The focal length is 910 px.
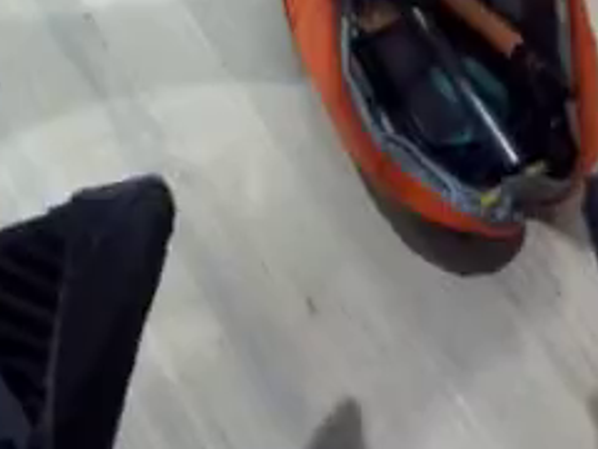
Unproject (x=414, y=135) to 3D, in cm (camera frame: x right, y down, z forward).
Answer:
(4.9, -3.7, 37.7)

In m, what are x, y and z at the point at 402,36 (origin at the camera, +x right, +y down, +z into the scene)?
(0.042, -0.076, 0.359)

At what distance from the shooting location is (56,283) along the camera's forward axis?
149 millimetres

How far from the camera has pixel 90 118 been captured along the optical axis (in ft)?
1.552

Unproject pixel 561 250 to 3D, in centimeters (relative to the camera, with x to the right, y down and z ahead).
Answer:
(12.0, 1.2, 41.1)

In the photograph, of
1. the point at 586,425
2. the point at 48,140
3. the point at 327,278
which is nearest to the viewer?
the point at 586,425

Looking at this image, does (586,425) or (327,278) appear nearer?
(586,425)

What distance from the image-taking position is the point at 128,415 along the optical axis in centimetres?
42.5

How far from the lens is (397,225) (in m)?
0.428

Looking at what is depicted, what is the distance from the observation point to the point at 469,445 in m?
0.395

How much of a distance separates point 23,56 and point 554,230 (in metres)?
0.290

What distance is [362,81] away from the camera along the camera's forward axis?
368mm

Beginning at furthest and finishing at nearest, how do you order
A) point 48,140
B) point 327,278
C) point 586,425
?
point 48,140 → point 327,278 → point 586,425

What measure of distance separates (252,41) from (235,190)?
0.270 ft

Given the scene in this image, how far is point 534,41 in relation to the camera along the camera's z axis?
0.349 m

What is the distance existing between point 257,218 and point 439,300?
95 millimetres

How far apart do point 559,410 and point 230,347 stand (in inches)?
5.81

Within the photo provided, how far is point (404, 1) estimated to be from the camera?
0.347m

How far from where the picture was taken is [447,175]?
0.369 m

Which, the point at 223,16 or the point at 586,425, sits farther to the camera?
the point at 223,16

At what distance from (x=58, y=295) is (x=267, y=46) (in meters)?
0.340

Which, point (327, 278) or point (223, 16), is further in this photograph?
point (223, 16)

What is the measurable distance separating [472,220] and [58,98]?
0.760 feet
